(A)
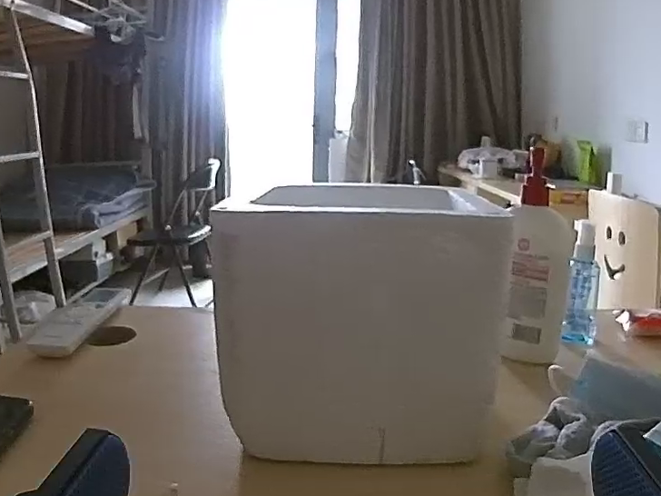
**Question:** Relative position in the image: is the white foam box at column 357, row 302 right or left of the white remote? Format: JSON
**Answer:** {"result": "right"}

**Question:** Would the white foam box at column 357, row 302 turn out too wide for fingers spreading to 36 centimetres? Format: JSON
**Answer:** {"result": false}

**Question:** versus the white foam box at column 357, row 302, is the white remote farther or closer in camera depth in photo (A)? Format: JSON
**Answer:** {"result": "farther"}

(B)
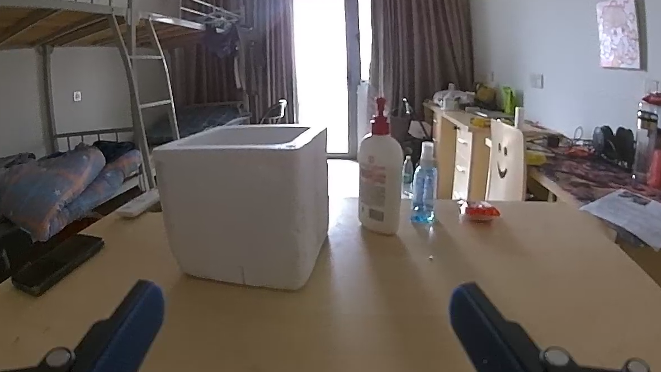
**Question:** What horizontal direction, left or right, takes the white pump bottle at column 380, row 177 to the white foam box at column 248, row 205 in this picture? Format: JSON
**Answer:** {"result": "left"}

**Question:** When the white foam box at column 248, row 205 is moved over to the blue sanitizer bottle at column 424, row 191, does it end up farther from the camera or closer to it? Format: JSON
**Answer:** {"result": "farther"}

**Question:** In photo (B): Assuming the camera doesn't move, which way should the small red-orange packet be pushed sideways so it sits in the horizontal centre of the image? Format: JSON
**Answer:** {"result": "left"}

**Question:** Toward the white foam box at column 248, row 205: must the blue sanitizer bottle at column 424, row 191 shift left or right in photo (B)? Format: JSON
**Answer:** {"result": "left"}

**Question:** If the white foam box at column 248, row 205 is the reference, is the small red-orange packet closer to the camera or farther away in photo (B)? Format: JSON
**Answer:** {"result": "farther"}

